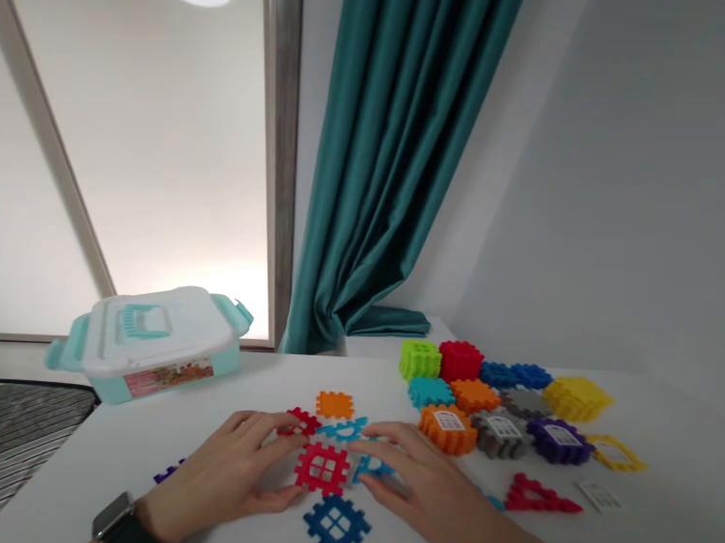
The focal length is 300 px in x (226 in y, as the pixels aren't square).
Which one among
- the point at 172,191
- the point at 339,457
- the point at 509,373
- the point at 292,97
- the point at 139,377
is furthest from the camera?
the point at 172,191

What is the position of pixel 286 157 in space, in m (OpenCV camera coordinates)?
(-0.235, -0.461, 0.891)

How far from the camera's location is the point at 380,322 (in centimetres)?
123.8

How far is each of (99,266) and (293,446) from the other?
4.414 ft

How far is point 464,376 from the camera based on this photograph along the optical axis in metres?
0.508

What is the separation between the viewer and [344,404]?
443 millimetres

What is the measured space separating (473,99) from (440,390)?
0.811 meters

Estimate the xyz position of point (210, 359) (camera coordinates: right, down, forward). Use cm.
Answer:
(-23.7, 18.5, 42.9)

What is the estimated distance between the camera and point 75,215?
95.6 cm

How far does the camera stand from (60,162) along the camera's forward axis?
84.5 centimetres

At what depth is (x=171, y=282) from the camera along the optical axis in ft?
4.045

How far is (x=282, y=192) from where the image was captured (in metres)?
0.951

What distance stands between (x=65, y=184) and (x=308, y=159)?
88.2 cm

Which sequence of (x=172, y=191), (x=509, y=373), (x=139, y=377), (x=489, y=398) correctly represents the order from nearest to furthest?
(x=139, y=377), (x=489, y=398), (x=509, y=373), (x=172, y=191)

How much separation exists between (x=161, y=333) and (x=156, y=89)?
118.3 centimetres

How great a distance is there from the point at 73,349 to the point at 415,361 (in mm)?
491

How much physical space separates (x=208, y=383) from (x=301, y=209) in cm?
76.3

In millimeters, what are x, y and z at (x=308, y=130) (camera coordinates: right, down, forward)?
(-161, -546, 872)

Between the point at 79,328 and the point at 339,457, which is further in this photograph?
the point at 79,328

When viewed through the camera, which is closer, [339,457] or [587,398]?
[339,457]

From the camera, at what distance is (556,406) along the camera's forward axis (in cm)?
50.6

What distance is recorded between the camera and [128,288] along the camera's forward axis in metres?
1.170

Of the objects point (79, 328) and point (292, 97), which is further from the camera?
point (292, 97)
